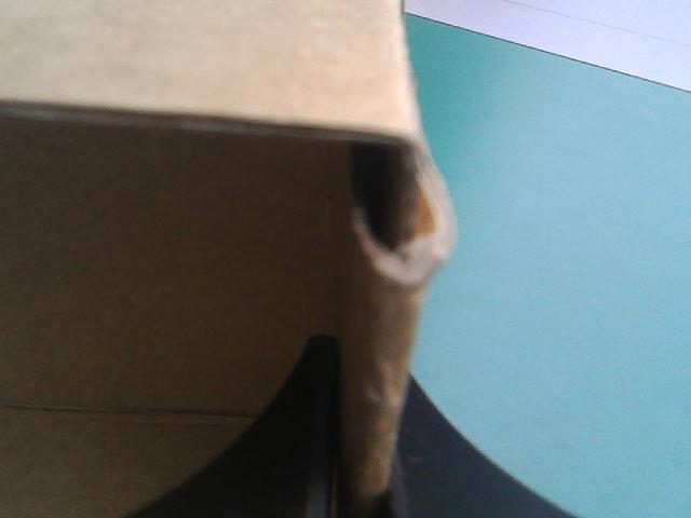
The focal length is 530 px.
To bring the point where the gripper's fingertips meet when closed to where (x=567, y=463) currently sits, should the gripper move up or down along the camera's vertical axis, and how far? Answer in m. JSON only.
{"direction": "down", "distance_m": 0.065}

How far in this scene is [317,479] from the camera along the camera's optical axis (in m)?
0.067

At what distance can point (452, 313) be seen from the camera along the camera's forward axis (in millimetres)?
271

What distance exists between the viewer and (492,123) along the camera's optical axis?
365 millimetres

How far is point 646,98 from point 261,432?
403 millimetres

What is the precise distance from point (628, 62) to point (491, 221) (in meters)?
0.221

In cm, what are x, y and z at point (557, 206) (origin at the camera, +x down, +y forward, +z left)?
(-1.6, 31.8, -12.6)

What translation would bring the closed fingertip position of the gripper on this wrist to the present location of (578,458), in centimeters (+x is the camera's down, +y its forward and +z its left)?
(6.3, 10.6, -9.8)

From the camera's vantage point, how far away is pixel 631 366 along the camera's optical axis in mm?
255

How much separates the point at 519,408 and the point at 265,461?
197 mm

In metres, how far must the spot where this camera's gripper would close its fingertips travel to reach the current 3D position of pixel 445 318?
0.154

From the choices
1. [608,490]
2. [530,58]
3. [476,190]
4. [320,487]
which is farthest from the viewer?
[530,58]

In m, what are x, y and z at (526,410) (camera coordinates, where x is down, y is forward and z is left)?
(0.079, 0.240, -0.081)

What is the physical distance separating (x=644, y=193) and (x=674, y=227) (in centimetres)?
2.7

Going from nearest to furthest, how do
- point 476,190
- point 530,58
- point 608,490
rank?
1. point 608,490
2. point 476,190
3. point 530,58

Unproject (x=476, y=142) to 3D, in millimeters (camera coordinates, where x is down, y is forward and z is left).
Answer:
(-60, 352, -87)

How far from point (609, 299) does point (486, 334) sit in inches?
2.76

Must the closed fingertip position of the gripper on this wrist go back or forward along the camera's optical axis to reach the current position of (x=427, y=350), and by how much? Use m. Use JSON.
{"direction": "forward", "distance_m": 0.135}

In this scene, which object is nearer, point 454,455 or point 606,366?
point 454,455

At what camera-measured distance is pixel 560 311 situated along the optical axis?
273 millimetres

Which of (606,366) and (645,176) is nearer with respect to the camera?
(606,366)

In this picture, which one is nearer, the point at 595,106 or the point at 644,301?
the point at 644,301

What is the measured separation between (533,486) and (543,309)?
0.087 m

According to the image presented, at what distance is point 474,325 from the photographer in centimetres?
26.7

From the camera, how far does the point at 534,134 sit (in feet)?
1.178

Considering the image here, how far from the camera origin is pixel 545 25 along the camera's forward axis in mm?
456

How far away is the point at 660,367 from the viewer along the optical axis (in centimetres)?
25.5
